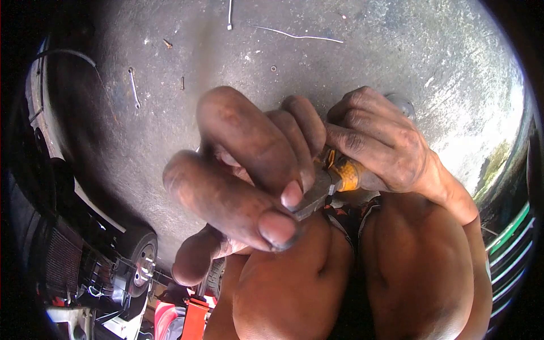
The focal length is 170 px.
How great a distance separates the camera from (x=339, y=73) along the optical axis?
0.313 m

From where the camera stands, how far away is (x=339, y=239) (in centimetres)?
29.8

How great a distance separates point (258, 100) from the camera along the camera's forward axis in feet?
1.266

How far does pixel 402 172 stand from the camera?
0.099 metres

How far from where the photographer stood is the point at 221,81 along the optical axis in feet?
1.167

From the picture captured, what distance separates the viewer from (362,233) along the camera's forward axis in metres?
0.307

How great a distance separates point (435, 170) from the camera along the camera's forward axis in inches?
5.22

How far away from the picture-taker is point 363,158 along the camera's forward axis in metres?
0.106
